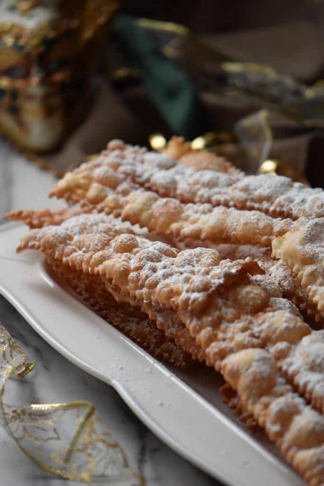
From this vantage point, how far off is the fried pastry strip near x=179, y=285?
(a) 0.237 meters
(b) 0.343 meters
b
